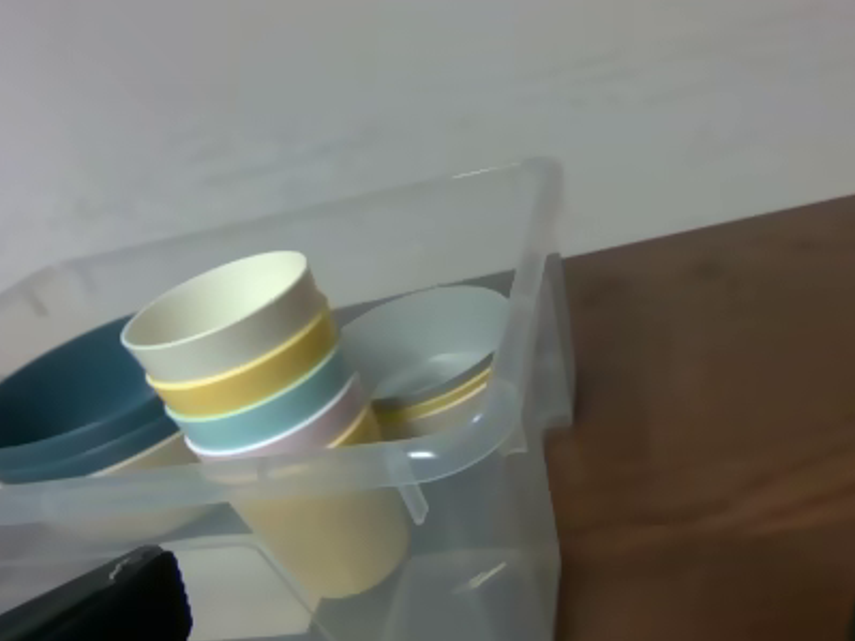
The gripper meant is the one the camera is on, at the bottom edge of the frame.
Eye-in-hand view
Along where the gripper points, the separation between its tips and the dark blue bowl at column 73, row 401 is thirty-one centimetres.
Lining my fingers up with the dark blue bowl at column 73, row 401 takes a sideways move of twenty-eight centimetres to the left.
